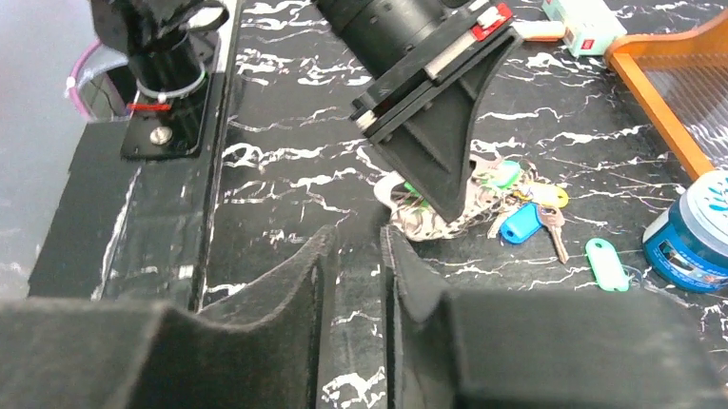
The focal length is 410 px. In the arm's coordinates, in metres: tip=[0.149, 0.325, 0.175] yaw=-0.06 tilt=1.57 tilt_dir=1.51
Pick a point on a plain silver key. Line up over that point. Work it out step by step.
Plain silver key: at (550, 214)
Spot straight below the gripper: (358, 367)
Error right in the picture ≈ 0.160 m
Error up in the picture ≈ 0.121 m
Picture right, in the arm's axes = (cos(yaw), sin(yaw)) = (cos(-0.06), sin(-0.06)) = (0.998, -0.060)
Picture up, in the arm's axes = (-sin(yaw), cos(yaw)) = (0.060, 0.998)
Move = error right · picture right + error up · picture up = 0.160 · (0.998, -0.060) + 0.121 · (0.060, 0.998) = (0.167, 0.111) m
New position = tip + move = (0.149, 0.325) + (0.167, 0.111) = (0.316, 0.436) m
Length of the move = √(0.167² + 0.111²) = 0.201 m
Lined up already (within 0.02 m)? 0.201 ≥ 0.02, so no
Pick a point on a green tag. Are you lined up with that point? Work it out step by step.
Green tag: at (603, 257)
Spot straight below the gripper: (358, 367)
Error right in the picture ≈ 0.192 m
Error up in the picture ≈ 0.080 m
Picture right, in the arm's axes = (cos(yaw), sin(yaw)) = (cos(-0.06), sin(-0.06)) = (0.998, -0.060)
Picture up, in the arm's axes = (-sin(yaw), cos(yaw)) = (0.060, 0.998)
Move = error right · picture right + error up · picture up = 0.192 · (0.998, -0.060) + 0.080 · (0.060, 0.998) = (0.196, 0.068) m
New position = tip + move = (0.149, 0.325) + (0.196, 0.068) = (0.345, 0.393) m
Length of the move = √(0.196² + 0.068²) = 0.207 m
Lined up (within 0.02 m)? 0.207 ≥ 0.02, so no
